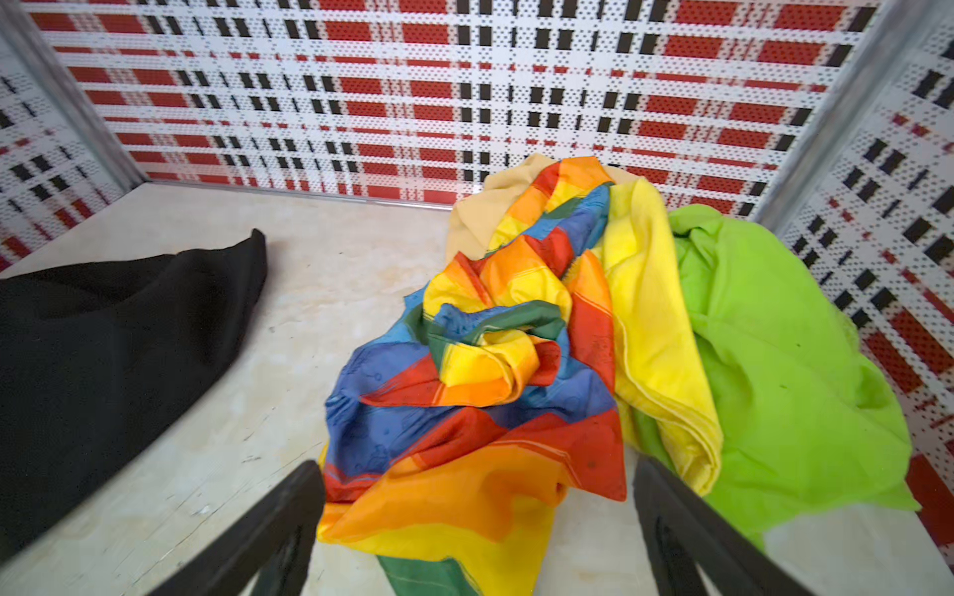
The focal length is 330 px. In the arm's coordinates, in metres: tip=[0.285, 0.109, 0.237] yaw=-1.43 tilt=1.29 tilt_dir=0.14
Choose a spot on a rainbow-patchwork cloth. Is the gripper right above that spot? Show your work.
Rainbow-patchwork cloth: pixel (491, 361)
Where the gripper would land: (478, 585)
Error right in the image ≈ 0.009 m
Error up in the image ≈ 0.110 m
Image right, in the arm's axes = (cos(yaw), sin(yaw)) = (cos(-1.43), sin(-1.43)) = (0.140, -0.990)
Image up, in the arm's axes = (-sin(yaw), cos(yaw)) = (0.990, 0.140)
Move = error right * image right + error up * image up = 0.009 * (0.140, -0.990) + 0.110 * (0.990, 0.140) = (0.110, 0.006) m
New position = tip + move = (0.285, 0.109) + (0.110, 0.006) = (0.395, 0.115) m
Length of the move = sqrt(0.110^2 + 0.006^2) = 0.110 m
Lined up (within 0.02 m)? 0.110 >= 0.02, so no
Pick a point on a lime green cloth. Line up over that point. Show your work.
Lime green cloth: pixel (774, 361)
Where the gripper would land: (478, 585)
Error right in the image ≈ 0.213 m
Error up in the image ≈ 0.108 m
Image right, in the arm's axes = (cos(yaw), sin(yaw)) = (cos(-1.43), sin(-1.43)) = (0.140, -0.990)
Image up, in the arm's axes = (-sin(yaw), cos(yaw)) = (0.990, 0.140)
Move = error right * image right + error up * image up = 0.213 * (0.140, -0.990) + 0.108 * (0.990, 0.140) = (0.137, -0.196) m
New position = tip + move = (0.285, 0.109) + (0.137, -0.196) = (0.422, -0.087) m
Length of the move = sqrt(0.137^2 + (-0.196)^2) = 0.239 m
Lined up to begin with (within 0.02 m)? 0.239 >= 0.02, so no
